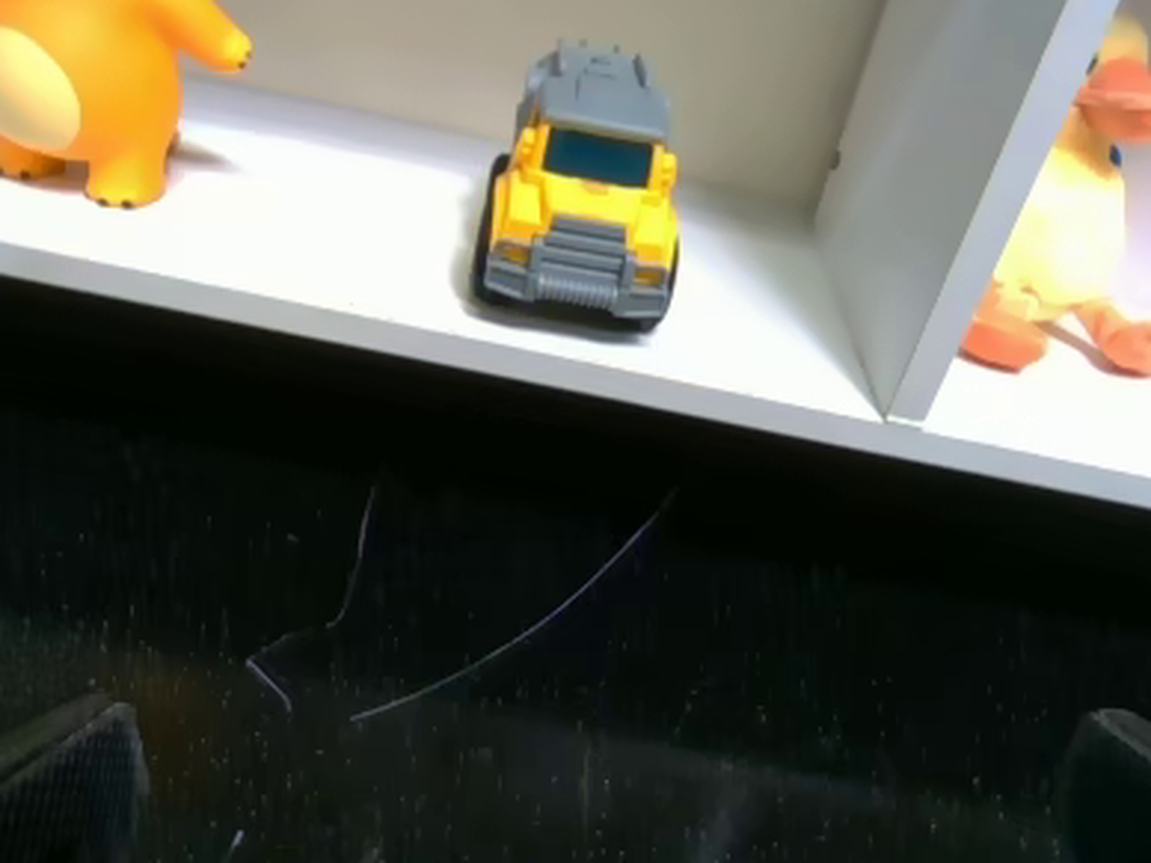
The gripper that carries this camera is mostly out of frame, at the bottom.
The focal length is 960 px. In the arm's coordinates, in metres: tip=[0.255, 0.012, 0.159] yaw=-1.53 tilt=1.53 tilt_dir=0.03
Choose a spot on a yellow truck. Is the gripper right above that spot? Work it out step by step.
Yellow truck: pixel (579, 235)
Spot straight below the gripper: below the picture
Error right in the picture ≈ -0.002 m
Error up in the picture ≈ 0.218 m
Picture right, in the arm's axes = (cos(yaw), sin(yaw)) = (cos(-1.53), sin(-1.53)) = (0.041, -0.999)
Picture up, in the arm's axes = (-sin(yaw), cos(yaw)) = (0.999, 0.041)
Move = error right * picture right + error up * picture up = -0.002 * (0.041, -0.999) + 0.218 * (0.999, 0.041) = (0.218, 0.011) m
Target = tip + move = (0.255, 0.012) + (0.218, 0.011) = (0.473, 0.023) m
Distance to move = sqrt(0.218^2 + 0.011^2) = 0.218 m
Lined up (within 0.02 m)? 0.218 >= 0.02, so no
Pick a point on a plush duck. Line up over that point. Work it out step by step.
Plush duck: pixel (1060, 256)
Spot straight below the gripper: below the picture
Error right in the picture ≈ 0.174 m
Error up in the picture ≈ 0.290 m
Picture right, in the arm's axes = (cos(yaw), sin(yaw)) = (cos(-1.53), sin(-1.53)) = (0.041, -0.999)
Picture up, in the arm's axes = (-sin(yaw), cos(yaw)) = (0.999, 0.041)
Move = error right * picture right + error up * picture up = 0.174 * (0.041, -0.999) + 0.290 * (0.999, 0.041) = (0.297, -0.162) m
Target = tip + move = (0.255, 0.012) + (0.297, -0.162) = (0.552, -0.150) m
Distance to move = sqrt(0.297^2 + (-0.162)^2) = 0.338 m
Lined up before moving (within 0.02 m)? 0.338 >= 0.02, so no
